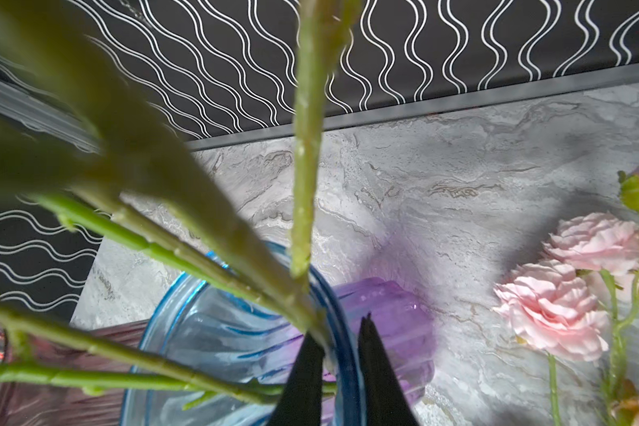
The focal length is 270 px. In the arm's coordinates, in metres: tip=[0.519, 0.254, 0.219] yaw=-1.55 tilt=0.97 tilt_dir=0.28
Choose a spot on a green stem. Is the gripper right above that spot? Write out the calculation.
Green stem: at (308, 306)
Going straight down, the gripper lands at: (345, 338)
Gap right in the picture ~ -0.009 m
Gap up in the picture ~ 0.009 m
Picture right, in the arm's axes = (cos(yaw), sin(yaw)) = (cos(-1.55), sin(-1.55)) = (0.021, -1.000)
Picture up, in the arm's axes = (-sin(yaw), cos(yaw)) = (1.000, 0.021)
Move = gap right * picture right + gap up * picture up = -0.009 * (0.021, -1.000) + 0.009 * (1.000, 0.021) = (0.009, 0.009) m
New position = tip + move = (0.519, 0.254) + (0.009, 0.009) = (0.528, 0.263) m
Length of the move = sqrt(0.009**2 + 0.009**2) = 0.013 m
Lined up (within 0.02 m)? 0.013 < 0.02, so yes
